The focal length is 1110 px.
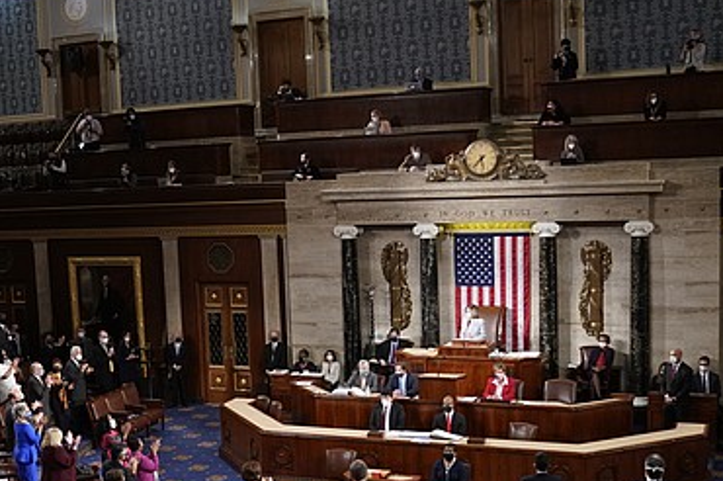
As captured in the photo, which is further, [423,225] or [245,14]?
[245,14]

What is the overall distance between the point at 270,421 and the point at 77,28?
1211cm

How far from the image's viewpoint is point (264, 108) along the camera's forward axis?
21.7 metres

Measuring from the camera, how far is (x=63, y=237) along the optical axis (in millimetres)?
20269

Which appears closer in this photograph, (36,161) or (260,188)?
(260,188)

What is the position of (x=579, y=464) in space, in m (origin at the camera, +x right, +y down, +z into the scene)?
(2.42, 2.52, 12.69)

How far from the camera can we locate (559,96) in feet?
60.4

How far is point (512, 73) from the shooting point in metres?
20.3

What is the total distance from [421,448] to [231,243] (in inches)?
280

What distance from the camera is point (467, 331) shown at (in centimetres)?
1711

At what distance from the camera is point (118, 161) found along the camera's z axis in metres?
20.8

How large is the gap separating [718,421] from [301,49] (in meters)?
10.3

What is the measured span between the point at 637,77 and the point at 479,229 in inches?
137

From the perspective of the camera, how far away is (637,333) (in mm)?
16290

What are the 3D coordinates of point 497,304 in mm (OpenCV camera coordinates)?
(2029, 976, 17165)

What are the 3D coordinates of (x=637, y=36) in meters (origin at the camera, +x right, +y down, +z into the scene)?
(4.54, -3.37, 19.44)

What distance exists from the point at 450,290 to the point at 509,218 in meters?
1.47

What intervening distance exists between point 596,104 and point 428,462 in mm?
7660

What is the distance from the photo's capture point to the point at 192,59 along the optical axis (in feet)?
73.0

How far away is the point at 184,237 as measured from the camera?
19.3 meters

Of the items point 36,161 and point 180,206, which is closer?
point 180,206
